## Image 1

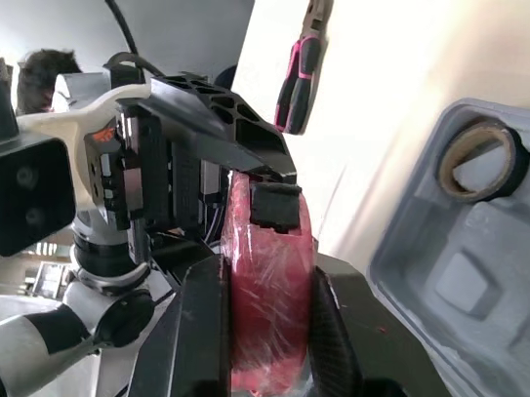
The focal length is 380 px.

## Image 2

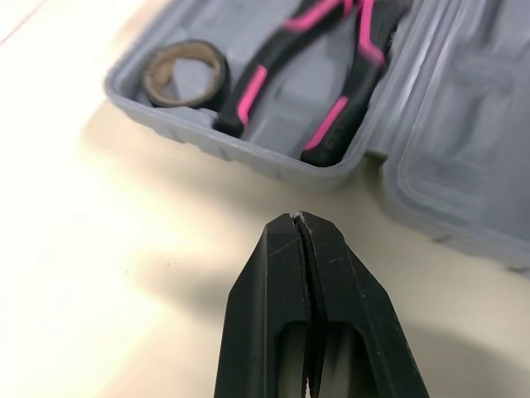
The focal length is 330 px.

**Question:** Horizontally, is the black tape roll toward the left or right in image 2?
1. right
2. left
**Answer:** 2

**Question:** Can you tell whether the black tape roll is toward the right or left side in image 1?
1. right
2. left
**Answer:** 1

